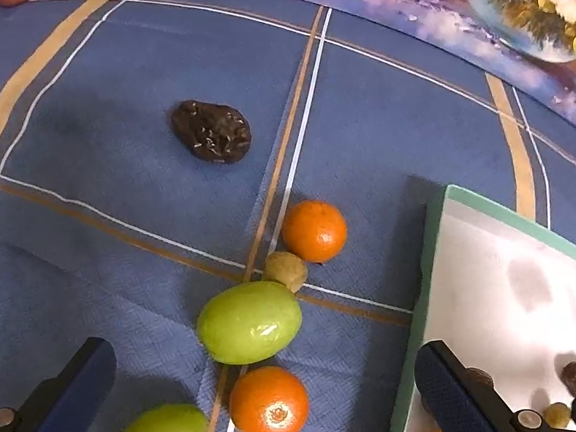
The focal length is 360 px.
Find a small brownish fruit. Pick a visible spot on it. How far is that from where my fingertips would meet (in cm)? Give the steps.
Where the fingertips would meet: at (260, 327), depth ≈ 13.1 cm
Small brownish fruit: at (285, 271), depth ≈ 18.3 cm
Forward = object depth − fingertip depth = 18.3 − 13.1 = 5.2 cm
Right of the fingertips ≈ 1.2 cm
Down from the fingertips ≈ -1.6 cm
Distance = √(forward² + right² + down²) = √(5.2² + 1.2² + (-1.6)²) = 5.6 cm
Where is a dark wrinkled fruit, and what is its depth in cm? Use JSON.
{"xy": [211, 139], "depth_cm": 20.6}
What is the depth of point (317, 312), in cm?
19.8
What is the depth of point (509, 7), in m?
0.256
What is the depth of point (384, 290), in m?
0.208
